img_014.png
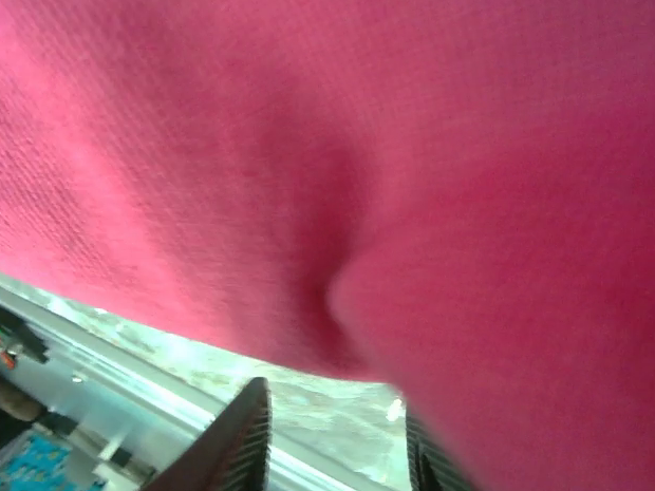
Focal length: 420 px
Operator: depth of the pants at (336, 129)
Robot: Somewhere near 0.062 m.
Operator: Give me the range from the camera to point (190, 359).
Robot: Somewhere near 0.191 m.
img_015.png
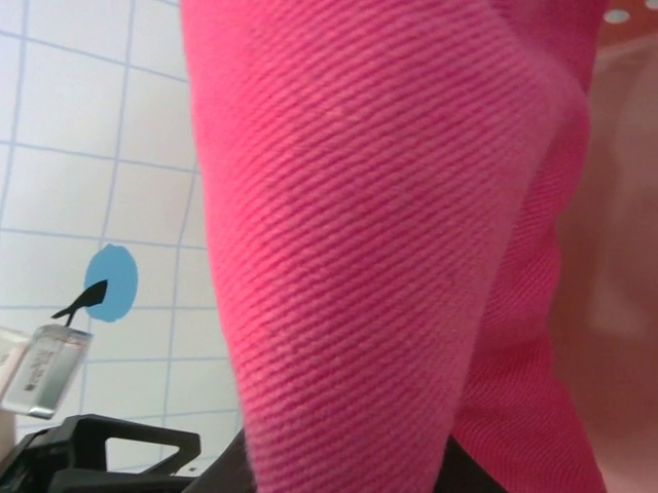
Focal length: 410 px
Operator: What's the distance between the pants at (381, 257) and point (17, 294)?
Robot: Approximately 0.467 m.
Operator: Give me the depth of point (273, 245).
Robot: The depth is 0.055 m.
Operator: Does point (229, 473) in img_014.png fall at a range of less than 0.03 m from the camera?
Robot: no
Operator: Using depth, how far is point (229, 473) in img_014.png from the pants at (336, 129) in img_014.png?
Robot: Somewhere around 0.053 m.
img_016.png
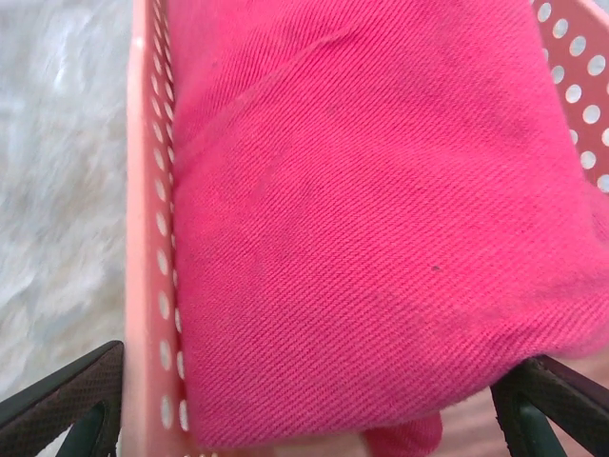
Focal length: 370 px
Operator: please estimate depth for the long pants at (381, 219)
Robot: About 0.089 m from the camera.
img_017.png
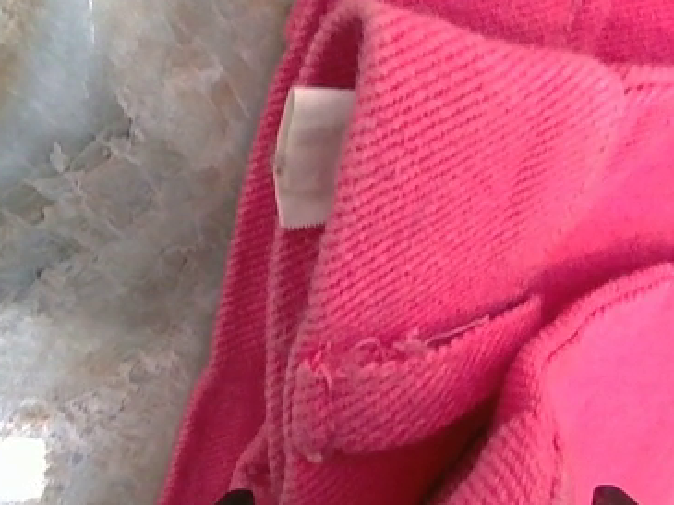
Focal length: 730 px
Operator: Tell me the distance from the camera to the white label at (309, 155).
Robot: It's 0.087 m away.
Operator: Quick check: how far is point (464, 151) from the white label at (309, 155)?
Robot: Straight line: 0.019 m.
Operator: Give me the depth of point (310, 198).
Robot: Estimated at 0.089 m.
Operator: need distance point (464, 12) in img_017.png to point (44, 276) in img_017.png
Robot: Around 0.065 m, point to point.
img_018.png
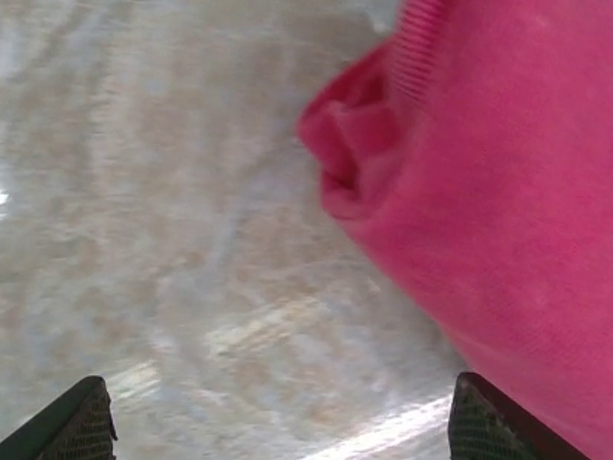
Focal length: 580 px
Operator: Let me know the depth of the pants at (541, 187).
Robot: About 0.111 m.
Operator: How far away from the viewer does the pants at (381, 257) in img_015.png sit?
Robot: The depth is 0.054 m.
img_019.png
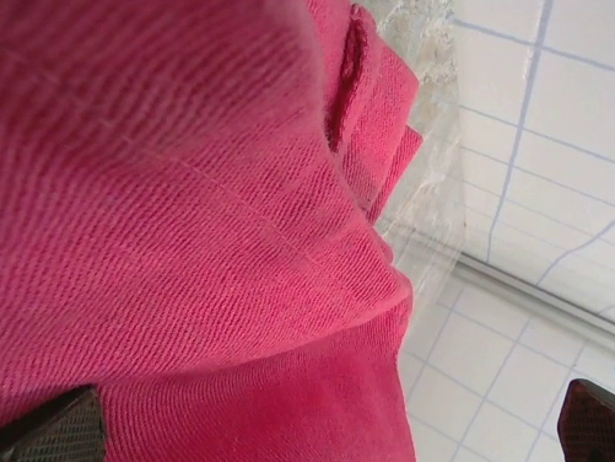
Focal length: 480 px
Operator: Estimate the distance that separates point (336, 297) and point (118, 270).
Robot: They're about 0.068 m apart.
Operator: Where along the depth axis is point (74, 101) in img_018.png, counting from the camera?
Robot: Roughly 0.181 m from the viewpoint.
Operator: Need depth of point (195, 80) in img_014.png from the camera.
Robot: About 0.060 m from the camera.
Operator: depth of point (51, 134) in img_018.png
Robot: Depth: 0.181 m.
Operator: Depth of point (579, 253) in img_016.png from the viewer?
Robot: It's roughly 0.083 m from the lens.
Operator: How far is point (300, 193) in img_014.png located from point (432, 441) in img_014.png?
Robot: 0.048 m or so.
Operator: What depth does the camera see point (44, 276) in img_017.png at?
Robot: 0.095 m.
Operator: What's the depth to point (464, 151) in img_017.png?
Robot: Around 0.087 m.
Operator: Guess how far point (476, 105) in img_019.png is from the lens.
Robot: It's about 0.275 m away.
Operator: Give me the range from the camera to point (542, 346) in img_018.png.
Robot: 0.125 m or so.
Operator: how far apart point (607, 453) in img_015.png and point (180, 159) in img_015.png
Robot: Somewhere around 0.428 m.
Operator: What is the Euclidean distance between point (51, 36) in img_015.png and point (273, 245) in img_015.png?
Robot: ~0.446 m
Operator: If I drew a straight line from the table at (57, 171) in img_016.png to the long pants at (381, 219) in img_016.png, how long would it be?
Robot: It's about 0.223 m.
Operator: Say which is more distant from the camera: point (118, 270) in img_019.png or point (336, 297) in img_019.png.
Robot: Point (336, 297) in img_019.png lies farther out.
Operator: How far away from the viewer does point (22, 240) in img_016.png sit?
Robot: Approximately 0.204 m.
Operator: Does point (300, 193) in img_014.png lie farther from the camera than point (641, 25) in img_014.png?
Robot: yes
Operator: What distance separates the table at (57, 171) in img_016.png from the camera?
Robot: Depth: 0.229 m.
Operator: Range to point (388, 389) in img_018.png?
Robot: Around 0.222 m.
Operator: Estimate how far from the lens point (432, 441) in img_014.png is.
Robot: About 0.071 m.
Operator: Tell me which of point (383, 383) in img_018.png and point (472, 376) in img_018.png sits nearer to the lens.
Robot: Point (472, 376) in img_018.png is nearer.
